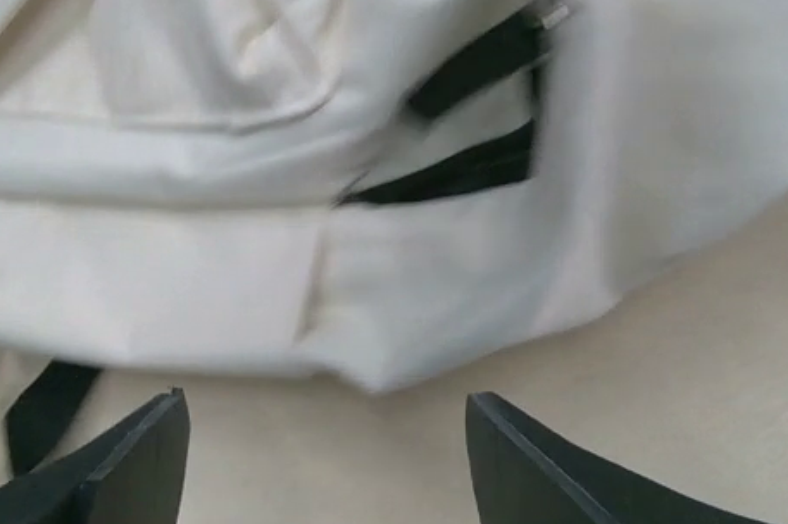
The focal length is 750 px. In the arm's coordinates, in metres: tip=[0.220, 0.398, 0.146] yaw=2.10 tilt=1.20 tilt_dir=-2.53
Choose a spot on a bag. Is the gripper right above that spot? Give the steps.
Bag: at (319, 109)
Where the gripper would land: (411, 483)
Gap right in the image ≈ -0.008 m
Gap up in the image ≈ 0.089 m
Image right, in the arm's axes = (cos(yaw), sin(yaw)) = (cos(2.10), sin(2.10)) = (-0.505, 0.863)
Image up, in the arm's axes = (-sin(yaw), cos(yaw)) = (-0.863, -0.505)
Move = gap right * image right + gap up * image up = -0.008 * (-0.505, 0.863) + 0.089 * (-0.863, -0.505) = (-0.073, -0.052) m
Target = tip + move = (0.220, 0.398) + (-0.073, -0.052) = (0.147, 0.346) m
Distance to move = sqrt((-0.073)^2 + (-0.052)^2) = 0.090 m
Lined up (within 0.02 m)? 0.090 >= 0.02, so no
